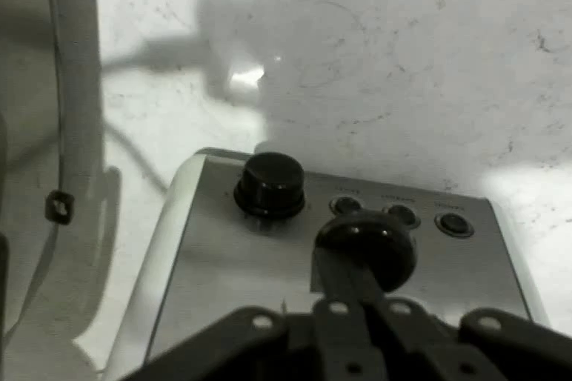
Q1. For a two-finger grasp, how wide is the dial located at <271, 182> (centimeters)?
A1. Looks like 2.8 cm.

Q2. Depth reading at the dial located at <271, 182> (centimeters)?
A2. About 21.3 cm from the camera.

